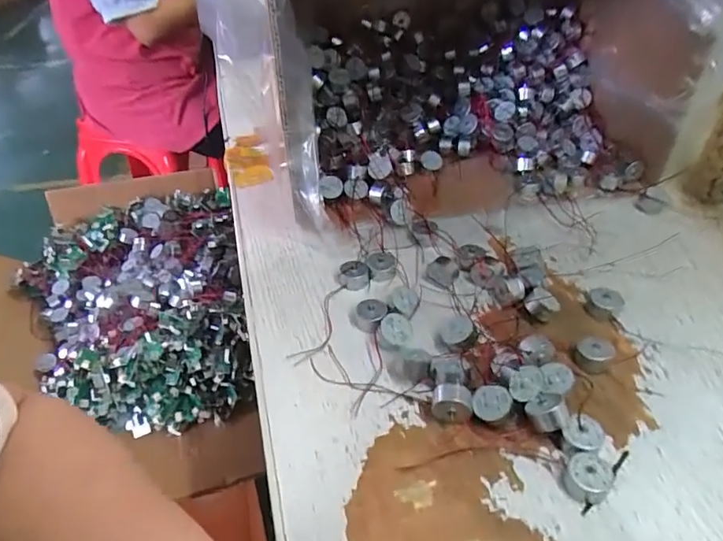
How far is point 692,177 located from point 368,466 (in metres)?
0.429

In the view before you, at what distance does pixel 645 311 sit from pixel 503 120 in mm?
273

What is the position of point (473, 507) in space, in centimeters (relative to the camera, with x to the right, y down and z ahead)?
(6.1, 13.0, 27.8)

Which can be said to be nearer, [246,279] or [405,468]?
[405,468]

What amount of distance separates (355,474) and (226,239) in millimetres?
492

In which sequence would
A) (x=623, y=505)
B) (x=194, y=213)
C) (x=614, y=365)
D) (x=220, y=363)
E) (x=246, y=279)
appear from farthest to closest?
(x=194, y=213), (x=220, y=363), (x=246, y=279), (x=614, y=365), (x=623, y=505)

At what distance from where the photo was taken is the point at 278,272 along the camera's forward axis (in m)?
0.442

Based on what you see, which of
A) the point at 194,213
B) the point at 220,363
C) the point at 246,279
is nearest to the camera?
the point at 246,279

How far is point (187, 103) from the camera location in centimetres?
123.9

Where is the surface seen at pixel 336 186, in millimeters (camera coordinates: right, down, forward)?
(-24, -82, 495)

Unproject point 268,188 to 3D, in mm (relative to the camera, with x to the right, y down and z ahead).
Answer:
(-101, -89, 551)

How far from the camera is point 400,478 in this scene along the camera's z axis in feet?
0.956

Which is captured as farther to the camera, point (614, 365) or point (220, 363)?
point (220, 363)

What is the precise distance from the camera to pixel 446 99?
2.093ft

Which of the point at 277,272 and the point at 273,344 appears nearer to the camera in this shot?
the point at 273,344

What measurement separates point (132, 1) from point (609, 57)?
1.021 meters

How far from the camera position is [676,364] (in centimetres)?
35.2

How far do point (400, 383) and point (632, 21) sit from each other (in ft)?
1.509

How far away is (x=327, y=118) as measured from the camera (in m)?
0.526

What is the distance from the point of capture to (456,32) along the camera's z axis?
665 mm

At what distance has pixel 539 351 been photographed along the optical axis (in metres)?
0.342

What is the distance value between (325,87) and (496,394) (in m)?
0.365

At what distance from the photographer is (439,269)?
0.413 m
